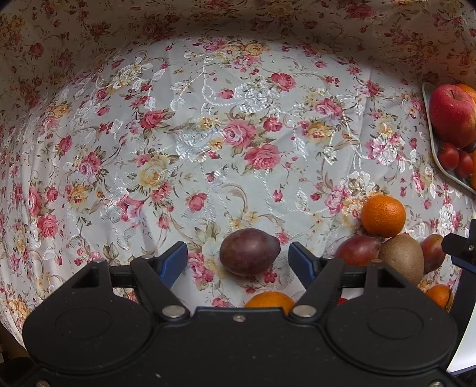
Which way the floral cloth at (x=154, y=124) moves to reach the kiwi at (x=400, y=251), left or right in the image: right.
Moving the kiwi over to the dark purple fruit at (x=248, y=251) requires a horizontal shift in the frame to the left.
Vertical direction of the floral cloth at (x=154, y=124) from the kiwi in the frame: up
